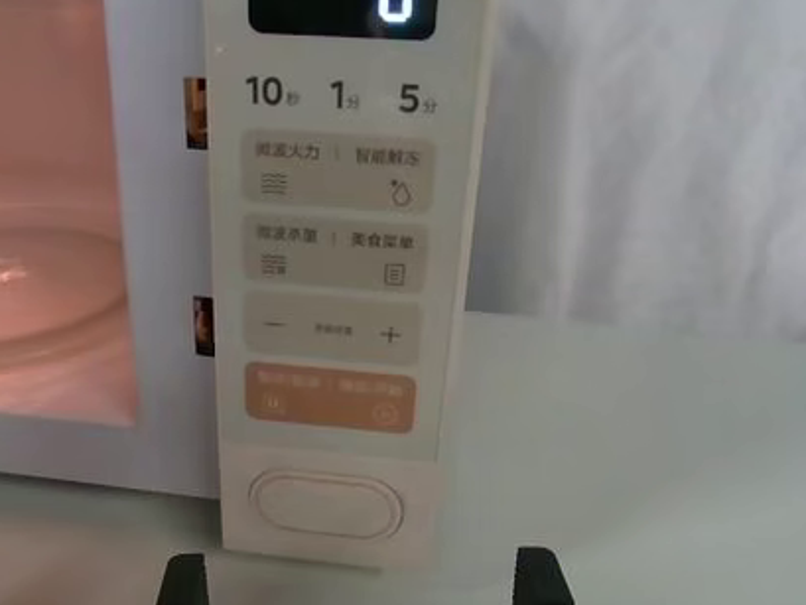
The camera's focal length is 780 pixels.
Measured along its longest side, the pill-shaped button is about 2.3in.
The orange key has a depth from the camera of 10.5in.
